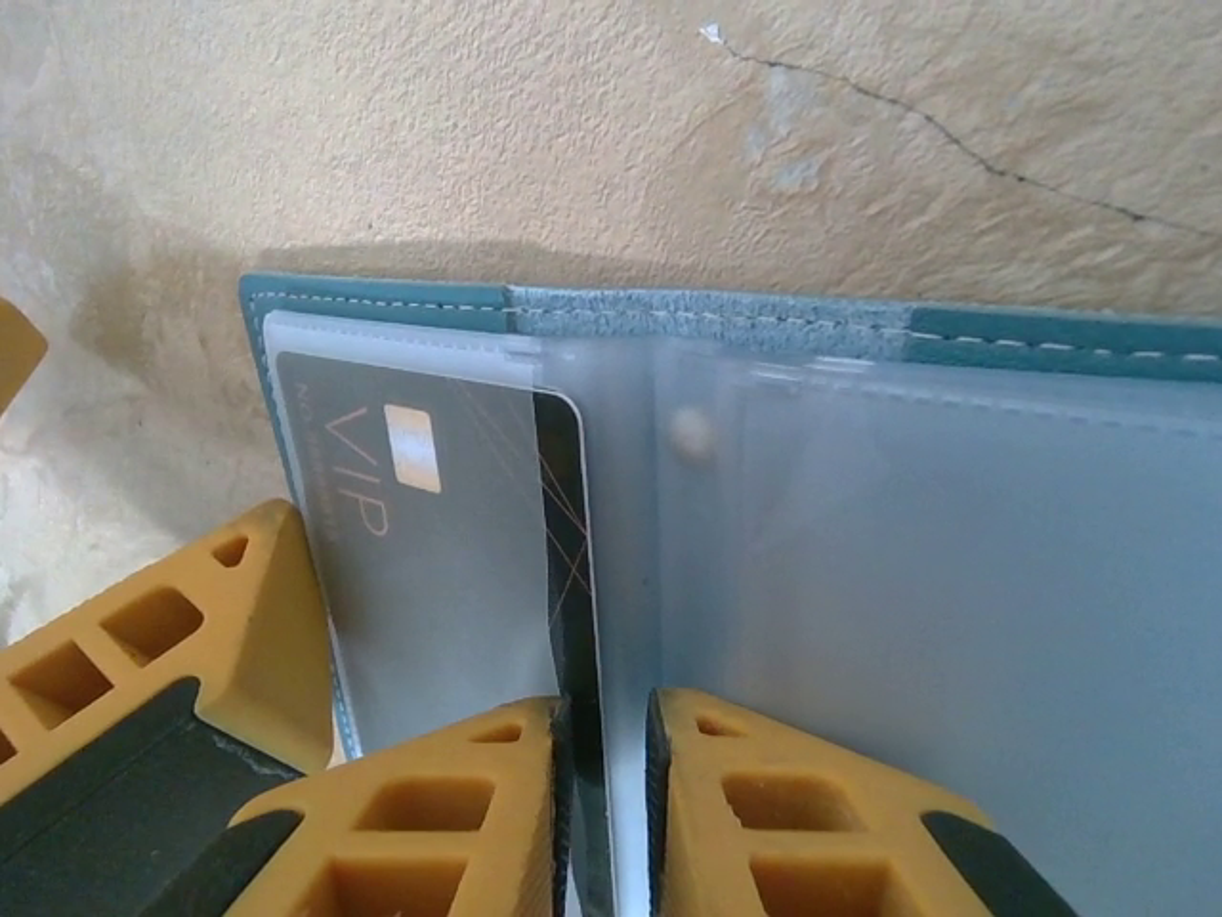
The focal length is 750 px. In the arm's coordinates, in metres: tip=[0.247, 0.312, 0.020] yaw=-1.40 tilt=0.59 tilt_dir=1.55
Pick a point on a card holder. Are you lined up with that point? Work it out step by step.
Card holder: pixel (940, 562)
Where the gripper would land: (621, 715)
Gap right in the picture ≈ 0.034 m
Gap up in the picture ≈ 0.030 m
Picture right, in the arm's axes = (cos(yaw), sin(yaw)) = (cos(-1.40), sin(-1.40)) = (0.170, -0.985)
Picture up, in the arm's axes = (-sin(yaw), cos(yaw)) = (0.985, 0.170)
Move = gap right × picture right + gap up × picture up = 0.034 × (0.170, -0.985) + 0.030 × (0.985, 0.170) = (0.035, -0.028) m
New position = tip + move = (0.247, 0.312) + (0.035, -0.028) = (0.282, 0.284) m
Length of the move = √(0.035² + (-0.028)²) = 0.045 m
Lined up (within 0.02 m)? 0.045 ≥ 0.02, so no
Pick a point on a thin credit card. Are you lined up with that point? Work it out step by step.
Thin credit card: pixel (440, 482)
Where the gripper would land: (621, 715)
Gap right in the picture ≈ -0.028 m
Gap up in the picture ≈ 0.026 m
Picture right, in the arm's axes = (cos(yaw), sin(yaw)) = (cos(-1.40), sin(-1.40)) = (0.170, -0.985)
Picture up, in the arm's axes = (-sin(yaw), cos(yaw)) = (0.985, 0.170)
Move = gap right × picture right + gap up × picture up = -0.028 × (0.170, -0.985) + 0.026 × (0.985, 0.170) = (0.021, 0.032) m
New position = tip + move = (0.247, 0.312) + (0.021, 0.032) = (0.268, 0.344) m
Length of the move = √(0.021² + 0.032²) = 0.038 m
Lined up (within 0.02 m)? 0.038 ≥ 0.02, so no
